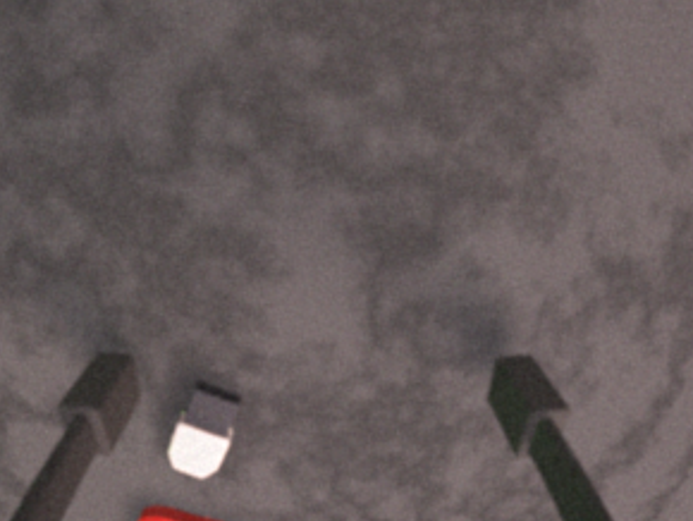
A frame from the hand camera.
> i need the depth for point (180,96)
Approximately 84 millimetres
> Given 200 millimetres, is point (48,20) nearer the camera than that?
Yes
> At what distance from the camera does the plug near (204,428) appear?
Approximately 107 millimetres
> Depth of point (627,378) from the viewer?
Approximately 118 millimetres
